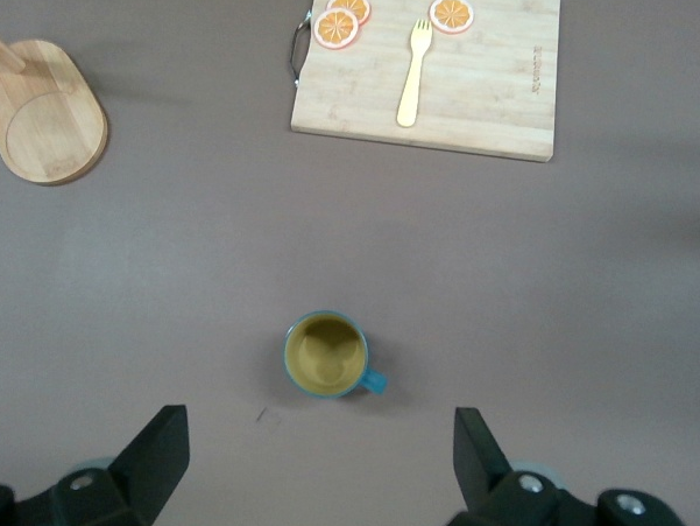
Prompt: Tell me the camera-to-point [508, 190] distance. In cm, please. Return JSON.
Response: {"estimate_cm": 56.6}

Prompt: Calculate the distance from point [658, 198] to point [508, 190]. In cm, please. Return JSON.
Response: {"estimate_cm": 18.8}

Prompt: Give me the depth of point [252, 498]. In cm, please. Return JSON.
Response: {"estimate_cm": 49.7}

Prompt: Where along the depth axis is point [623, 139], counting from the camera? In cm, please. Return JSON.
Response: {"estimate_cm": 57.8}

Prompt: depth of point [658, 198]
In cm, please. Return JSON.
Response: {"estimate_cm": 56.1}

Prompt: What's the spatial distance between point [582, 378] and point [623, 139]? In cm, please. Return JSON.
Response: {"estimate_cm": 31.0}

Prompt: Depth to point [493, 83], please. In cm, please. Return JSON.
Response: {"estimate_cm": 57.8}

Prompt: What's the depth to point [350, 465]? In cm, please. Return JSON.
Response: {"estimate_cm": 50.2}

